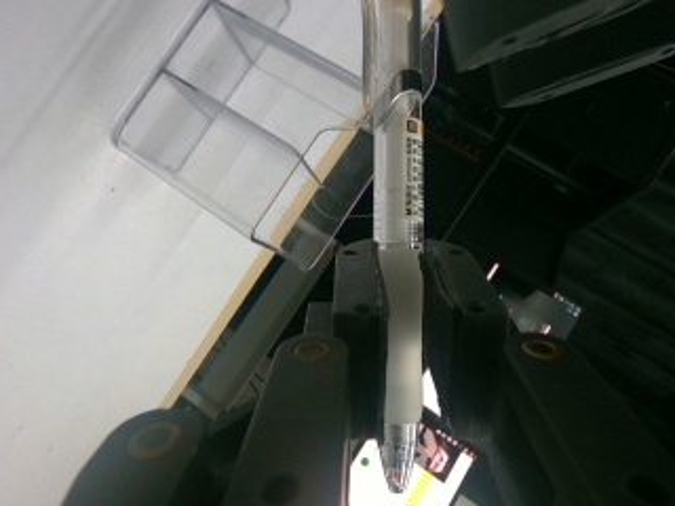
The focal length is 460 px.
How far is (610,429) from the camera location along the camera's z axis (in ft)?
0.173

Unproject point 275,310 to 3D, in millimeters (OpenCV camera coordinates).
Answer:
(-230, 215, 1719)

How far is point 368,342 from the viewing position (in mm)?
78

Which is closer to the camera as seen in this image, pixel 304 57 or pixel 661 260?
pixel 304 57

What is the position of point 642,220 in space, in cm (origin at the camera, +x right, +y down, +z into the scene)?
(193.3, -20.8, 280.9)

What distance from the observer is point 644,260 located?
279.4 cm

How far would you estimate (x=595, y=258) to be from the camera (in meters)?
2.875

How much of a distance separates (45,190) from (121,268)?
0.084 metres

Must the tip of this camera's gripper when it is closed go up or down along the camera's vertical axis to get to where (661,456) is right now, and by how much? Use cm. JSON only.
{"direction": "down", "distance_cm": 1.6}

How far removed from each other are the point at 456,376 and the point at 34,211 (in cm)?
20.5

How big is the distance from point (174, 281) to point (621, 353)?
3.183 meters

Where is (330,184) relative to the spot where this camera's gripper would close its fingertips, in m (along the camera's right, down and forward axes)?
(-0.018, -0.044, 0.140)

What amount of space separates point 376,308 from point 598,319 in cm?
326.1

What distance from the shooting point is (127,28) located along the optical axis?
194mm

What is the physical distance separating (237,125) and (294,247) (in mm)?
69

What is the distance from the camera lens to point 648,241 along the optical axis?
109.93 inches

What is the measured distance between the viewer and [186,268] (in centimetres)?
34.6

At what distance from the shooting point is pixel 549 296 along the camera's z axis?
6.436ft

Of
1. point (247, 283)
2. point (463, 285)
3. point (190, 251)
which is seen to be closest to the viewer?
point (463, 285)

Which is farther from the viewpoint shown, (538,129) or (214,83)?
(538,129)

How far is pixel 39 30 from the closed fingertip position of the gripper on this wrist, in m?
0.156

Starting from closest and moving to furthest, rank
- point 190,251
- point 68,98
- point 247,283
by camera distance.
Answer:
point 68,98 → point 190,251 → point 247,283

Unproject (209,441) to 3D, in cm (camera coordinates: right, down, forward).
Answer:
(-1.7, 2.5, 6.2)

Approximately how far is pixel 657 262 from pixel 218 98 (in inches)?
129.57

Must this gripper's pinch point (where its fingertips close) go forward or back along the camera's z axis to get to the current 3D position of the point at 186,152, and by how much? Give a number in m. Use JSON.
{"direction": "forward", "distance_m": 0.096}

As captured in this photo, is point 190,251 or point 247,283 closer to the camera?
point 190,251

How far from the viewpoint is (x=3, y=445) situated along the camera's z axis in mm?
279
